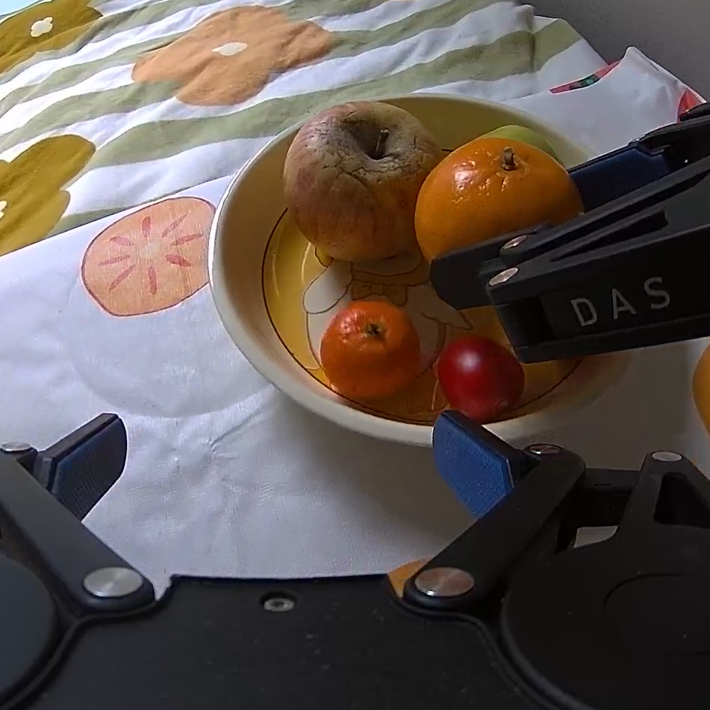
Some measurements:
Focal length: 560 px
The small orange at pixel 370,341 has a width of 3.7 centimeters.
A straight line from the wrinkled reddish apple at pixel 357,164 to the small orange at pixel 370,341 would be 7.0 centimeters long.
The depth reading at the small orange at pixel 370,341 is 20.0 centimeters.
